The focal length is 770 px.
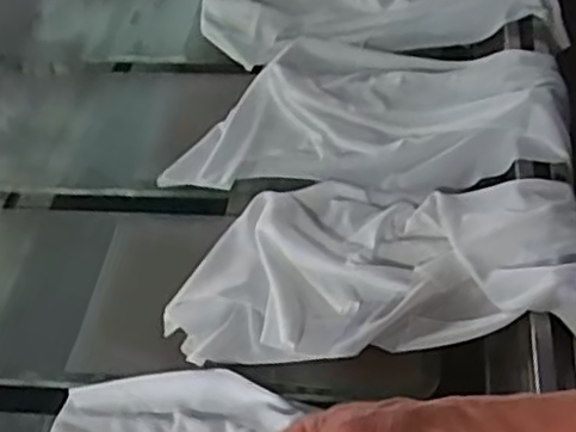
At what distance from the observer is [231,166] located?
829mm

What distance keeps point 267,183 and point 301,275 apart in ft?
0.46

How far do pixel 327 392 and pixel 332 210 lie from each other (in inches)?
7.73

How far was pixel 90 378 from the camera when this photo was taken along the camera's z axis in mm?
689

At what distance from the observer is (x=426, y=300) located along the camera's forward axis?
2.272 ft

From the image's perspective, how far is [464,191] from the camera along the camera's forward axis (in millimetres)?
782

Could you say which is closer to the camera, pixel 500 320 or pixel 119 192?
pixel 500 320

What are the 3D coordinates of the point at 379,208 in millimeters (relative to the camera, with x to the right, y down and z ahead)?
(95, -8, 779)

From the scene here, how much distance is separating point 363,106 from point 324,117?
5.0 centimetres

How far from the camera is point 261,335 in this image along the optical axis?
0.68 metres

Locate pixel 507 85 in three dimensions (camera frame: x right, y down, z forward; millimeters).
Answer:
(242, -143, 826)

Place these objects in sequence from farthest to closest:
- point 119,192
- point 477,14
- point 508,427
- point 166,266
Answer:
1. point 477,14
2. point 119,192
3. point 166,266
4. point 508,427

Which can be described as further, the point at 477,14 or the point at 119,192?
the point at 477,14

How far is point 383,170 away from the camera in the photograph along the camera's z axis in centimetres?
80.8

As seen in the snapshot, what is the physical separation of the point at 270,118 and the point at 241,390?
1.053 feet

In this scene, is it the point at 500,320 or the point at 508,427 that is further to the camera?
the point at 500,320

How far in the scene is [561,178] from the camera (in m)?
0.75

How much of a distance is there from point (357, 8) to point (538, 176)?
0.36 metres

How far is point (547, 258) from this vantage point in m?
0.67

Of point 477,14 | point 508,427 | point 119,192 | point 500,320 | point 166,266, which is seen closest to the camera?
point 508,427

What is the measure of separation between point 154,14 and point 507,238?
566 mm

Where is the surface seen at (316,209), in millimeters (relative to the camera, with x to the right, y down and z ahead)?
(30, -7, 781)

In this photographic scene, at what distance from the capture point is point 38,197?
2.805 ft
